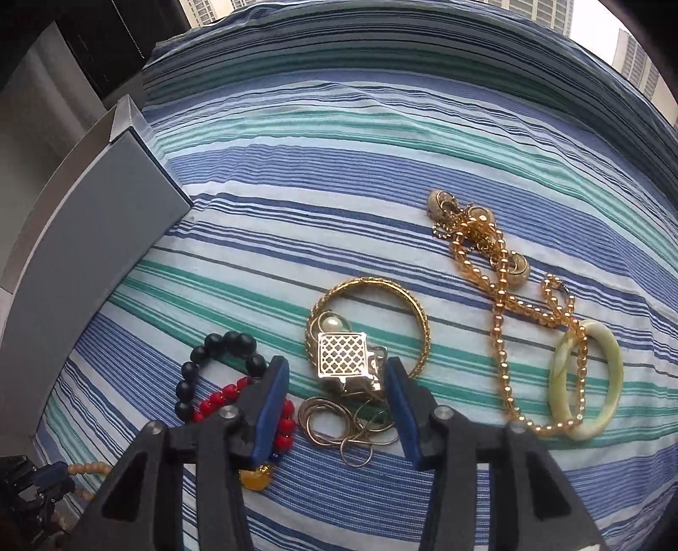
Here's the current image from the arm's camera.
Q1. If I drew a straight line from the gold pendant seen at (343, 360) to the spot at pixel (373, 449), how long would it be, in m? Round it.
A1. 0.05 m

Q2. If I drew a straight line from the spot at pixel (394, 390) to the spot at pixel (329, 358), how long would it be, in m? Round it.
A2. 0.04 m

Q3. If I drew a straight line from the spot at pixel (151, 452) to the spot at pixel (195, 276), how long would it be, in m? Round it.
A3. 0.15 m

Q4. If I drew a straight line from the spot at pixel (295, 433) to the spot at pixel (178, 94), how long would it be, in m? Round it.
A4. 0.63 m

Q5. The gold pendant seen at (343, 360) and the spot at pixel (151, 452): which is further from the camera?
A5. The gold pendant seen at (343, 360)

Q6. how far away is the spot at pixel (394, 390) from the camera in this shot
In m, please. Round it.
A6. 0.09 m

